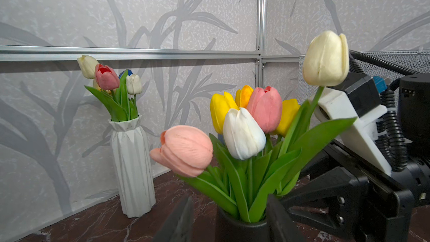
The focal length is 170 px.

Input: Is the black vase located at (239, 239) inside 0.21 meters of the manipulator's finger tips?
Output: Yes
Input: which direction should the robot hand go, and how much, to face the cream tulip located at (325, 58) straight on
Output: 0.076 meters right, 0.060 meters up
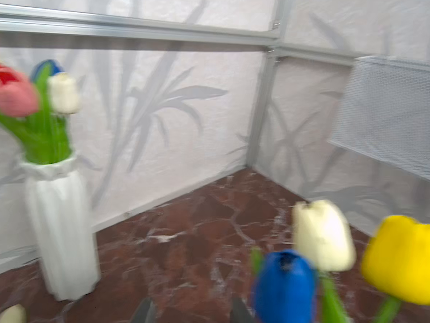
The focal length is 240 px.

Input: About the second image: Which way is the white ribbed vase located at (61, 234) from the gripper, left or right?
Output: Left
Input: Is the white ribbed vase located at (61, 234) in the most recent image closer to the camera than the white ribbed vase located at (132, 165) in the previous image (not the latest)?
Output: Yes
